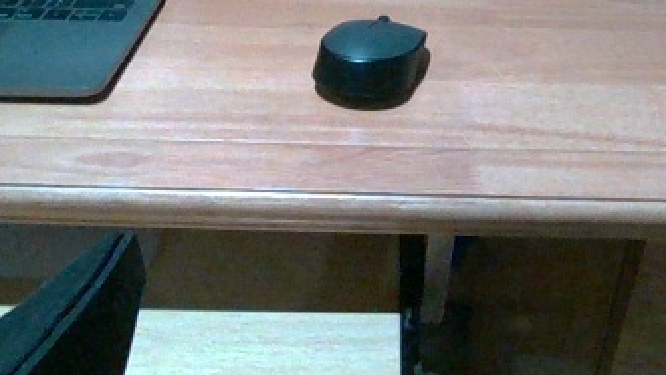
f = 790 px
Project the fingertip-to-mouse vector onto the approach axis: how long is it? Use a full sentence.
The fingertips would draw level with the mouse after a forward move of 11.9 inches.
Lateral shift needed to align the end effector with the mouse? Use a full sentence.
The arm's lateral step to align the jaws with the mouse is 0.5 inches to the left.
